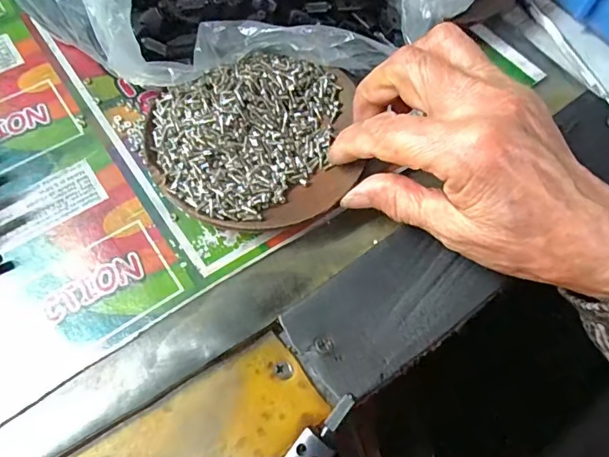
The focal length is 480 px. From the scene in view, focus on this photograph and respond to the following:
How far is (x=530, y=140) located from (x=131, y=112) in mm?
207

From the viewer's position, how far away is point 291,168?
0.246 meters

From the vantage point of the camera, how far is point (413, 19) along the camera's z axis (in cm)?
27.4

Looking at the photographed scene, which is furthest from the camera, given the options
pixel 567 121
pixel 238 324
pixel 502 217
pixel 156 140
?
pixel 567 121

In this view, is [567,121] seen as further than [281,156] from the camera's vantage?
Yes

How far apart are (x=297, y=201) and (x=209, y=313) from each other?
0.069 metres

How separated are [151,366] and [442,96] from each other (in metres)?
0.166

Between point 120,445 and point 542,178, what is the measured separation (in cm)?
19.7

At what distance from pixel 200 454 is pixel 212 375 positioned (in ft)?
0.102

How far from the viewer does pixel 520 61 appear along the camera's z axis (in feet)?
0.983

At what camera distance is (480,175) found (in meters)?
0.179

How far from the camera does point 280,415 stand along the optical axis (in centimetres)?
20.4

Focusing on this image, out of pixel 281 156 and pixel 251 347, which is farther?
pixel 281 156

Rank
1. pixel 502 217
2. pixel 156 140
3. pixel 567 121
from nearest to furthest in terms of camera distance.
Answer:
1. pixel 502 217
2. pixel 156 140
3. pixel 567 121

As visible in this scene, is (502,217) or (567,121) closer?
(502,217)

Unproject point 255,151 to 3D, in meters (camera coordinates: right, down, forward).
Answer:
(-0.025, -0.039, 0.244)

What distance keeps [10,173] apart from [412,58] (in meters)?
0.210

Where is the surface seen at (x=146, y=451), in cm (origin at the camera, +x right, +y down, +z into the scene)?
(-6.4, 9.0, 19.3)

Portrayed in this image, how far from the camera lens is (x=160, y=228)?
0.241 m

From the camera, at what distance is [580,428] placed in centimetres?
43.7

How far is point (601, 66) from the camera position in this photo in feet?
0.996

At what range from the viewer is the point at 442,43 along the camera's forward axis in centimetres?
20.6

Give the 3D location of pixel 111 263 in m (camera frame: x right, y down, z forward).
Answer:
(-0.093, 0.017, 0.231)
